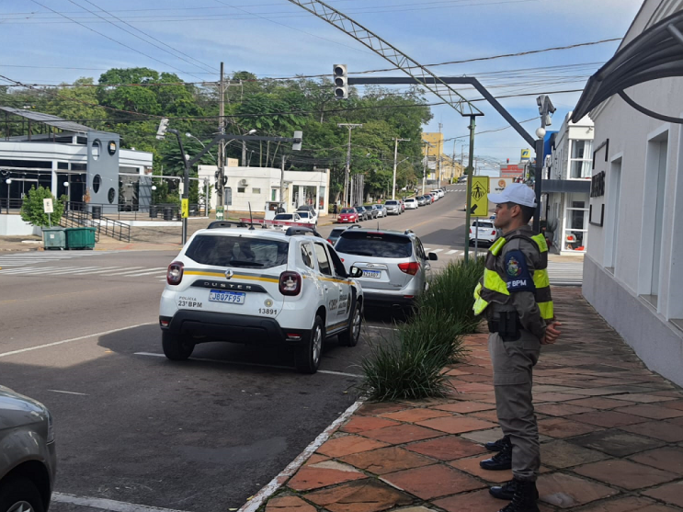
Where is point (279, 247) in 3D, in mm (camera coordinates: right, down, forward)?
(-752, -101, 9297)

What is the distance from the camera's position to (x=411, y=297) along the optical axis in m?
14.2

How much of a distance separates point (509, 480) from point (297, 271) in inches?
183

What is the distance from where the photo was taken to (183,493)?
5188mm

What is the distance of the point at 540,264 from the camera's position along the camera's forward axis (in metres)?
4.55

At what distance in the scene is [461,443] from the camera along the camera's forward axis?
605 centimetres

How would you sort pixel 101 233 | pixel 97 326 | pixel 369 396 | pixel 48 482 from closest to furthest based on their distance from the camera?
pixel 48 482 < pixel 369 396 < pixel 97 326 < pixel 101 233

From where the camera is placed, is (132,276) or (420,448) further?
(132,276)

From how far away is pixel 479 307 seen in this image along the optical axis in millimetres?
4630

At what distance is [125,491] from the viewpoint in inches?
204

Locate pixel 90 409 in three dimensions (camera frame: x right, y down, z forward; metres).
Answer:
(-2.39, 1.46, 7.22)

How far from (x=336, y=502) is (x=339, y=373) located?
487 centimetres

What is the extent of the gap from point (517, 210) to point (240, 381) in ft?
16.8

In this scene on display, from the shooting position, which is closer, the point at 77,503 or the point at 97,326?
the point at 77,503

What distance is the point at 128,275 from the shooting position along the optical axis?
22.8m

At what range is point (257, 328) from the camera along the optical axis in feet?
29.1

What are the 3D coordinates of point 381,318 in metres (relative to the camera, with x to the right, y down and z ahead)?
(0.82, 1.26, 15.40)

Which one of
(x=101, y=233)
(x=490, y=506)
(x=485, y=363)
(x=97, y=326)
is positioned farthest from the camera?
(x=101, y=233)

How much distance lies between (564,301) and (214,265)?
39.8 feet

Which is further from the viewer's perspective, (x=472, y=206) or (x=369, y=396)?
(x=472, y=206)

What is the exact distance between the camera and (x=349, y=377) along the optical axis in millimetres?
9456

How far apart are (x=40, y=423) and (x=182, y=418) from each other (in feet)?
11.0

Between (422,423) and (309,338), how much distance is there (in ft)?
8.81
